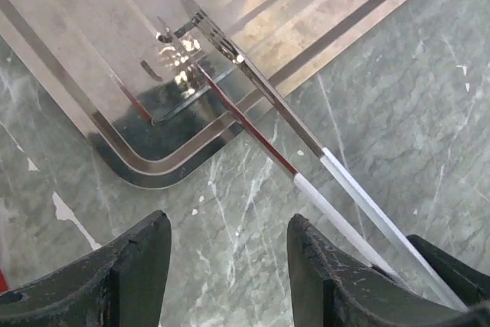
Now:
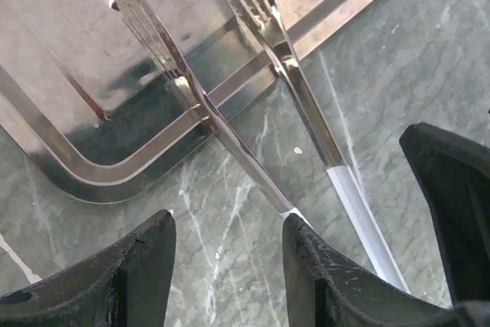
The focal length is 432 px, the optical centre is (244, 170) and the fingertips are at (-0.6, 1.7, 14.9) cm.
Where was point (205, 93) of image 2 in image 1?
[231, 104]
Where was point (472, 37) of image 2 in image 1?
[441, 65]
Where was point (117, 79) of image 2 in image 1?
[162, 95]
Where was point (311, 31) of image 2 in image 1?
[312, 60]
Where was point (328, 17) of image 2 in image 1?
[326, 49]
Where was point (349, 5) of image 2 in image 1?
[342, 40]
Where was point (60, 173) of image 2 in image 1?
[118, 164]
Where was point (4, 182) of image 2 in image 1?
[75, 171]
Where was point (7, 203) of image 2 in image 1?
[77, 187]
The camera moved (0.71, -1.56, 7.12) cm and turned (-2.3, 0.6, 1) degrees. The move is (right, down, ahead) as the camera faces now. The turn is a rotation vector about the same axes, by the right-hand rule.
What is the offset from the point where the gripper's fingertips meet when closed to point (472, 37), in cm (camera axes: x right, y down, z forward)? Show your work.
Same point in image 1: (441, 65)
Lens distortion: small
Corrected for the turn = (441, 65) rotated by (2.3, -0.6, -1) degrees = (436, 44)
Disparity in x = 436 - 472 = -36 px
Pixels from centre = 436 - 244 = 192 px
Depth = (focal length * move right - pixels from centre * move ahead) / disparity = (432 * 0.71 - 192 * 7.12) / (-36) = (306.72 - 1367.04) / (-36) = -1060.32 / (-36) = 29.5 cm
Right of the camera ≈ 15.8 cm
Down from the camera ≈ -9.1 cm
Offset = (right, down, depth) - fingertips = (15.8, -9.1, 29.5) - (-0.6, 1.7, 14.9) = (16.4, -10.8, 14.6) cm
Between the fingers? no
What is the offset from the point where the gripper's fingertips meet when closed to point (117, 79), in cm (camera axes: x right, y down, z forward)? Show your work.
Same point in image 1: (162, 95)
Lens distortion: small
Corrected for the turn = (162, 95) rotated by (2.3, -0.6, -1) degrees = (155, 78)
Disparity in x = 155 - 117 = 38 px
Pixels from centre = 155 - 244 = -89 px
Depth = (focal length * move right - pixels from centre * move ahead) / disparity = (432 * 0.71 - (-89) * 7.12) / 38 = (306.72 - (-633.68)) / 38 = 940.4 / 38 = 24.7 cm
Right of the camera = (x - centre x) * depth / focal length = (117 - 244) * 24.7 / 432 = -7.3 cm
Down from the camera = (y - centre y) * depth / focal length = (79 - 170) * 24.7 / 432 = -5.2 cm
Offset = (right, down, depth) - fingertips = (-7.3, -5.2, 24.7) - (-0.6, 1.7, 14.9) = (-6.7, -6.9, 9.8) cm
Between the fingers? no
